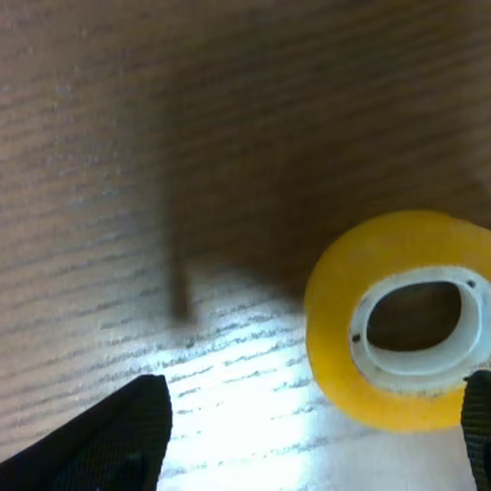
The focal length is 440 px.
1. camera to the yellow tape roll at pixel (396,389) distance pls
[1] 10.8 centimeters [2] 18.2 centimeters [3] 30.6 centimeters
[1] 10.8 centimeters
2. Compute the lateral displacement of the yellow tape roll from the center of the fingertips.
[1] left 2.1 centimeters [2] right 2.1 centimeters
[2] right 2.1 centimeters
